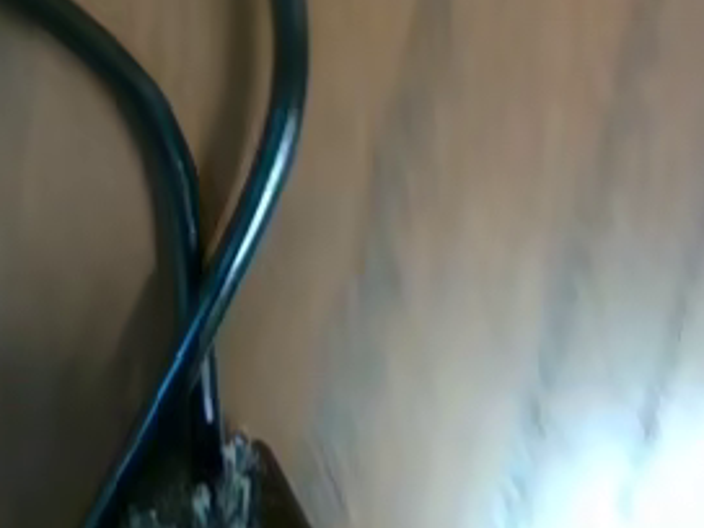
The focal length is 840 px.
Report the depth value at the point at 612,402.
about 0.105 metres

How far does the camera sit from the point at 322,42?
about 0.100 metres

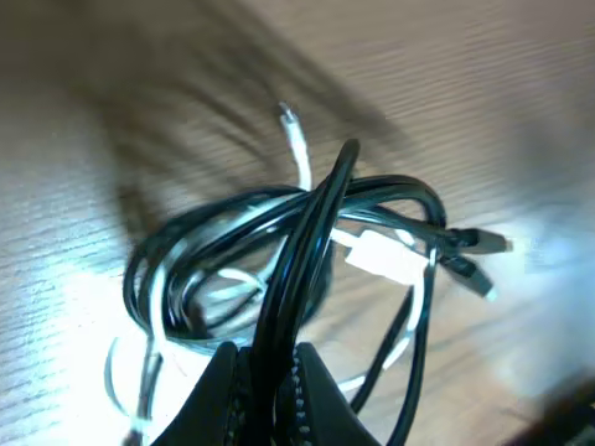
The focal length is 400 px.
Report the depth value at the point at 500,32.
about 0.257 metres

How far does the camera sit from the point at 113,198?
about 0.169 metres

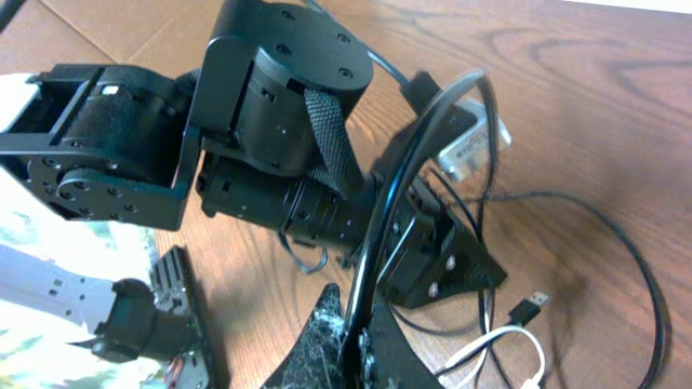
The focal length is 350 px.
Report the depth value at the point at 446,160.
about 0.196 metres

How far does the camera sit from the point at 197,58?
about 0.842 metres

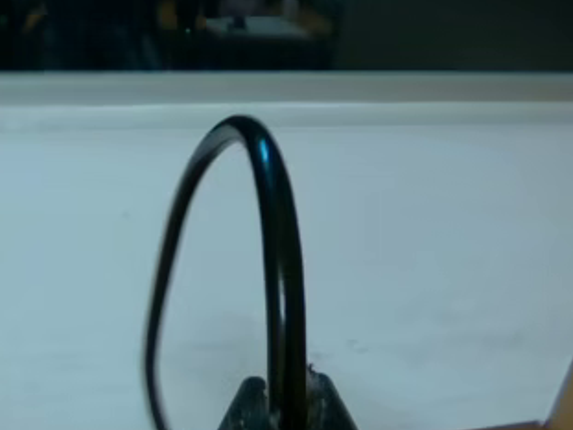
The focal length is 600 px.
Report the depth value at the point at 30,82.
about 0.419 metres

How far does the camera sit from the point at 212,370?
about 0.535 metres

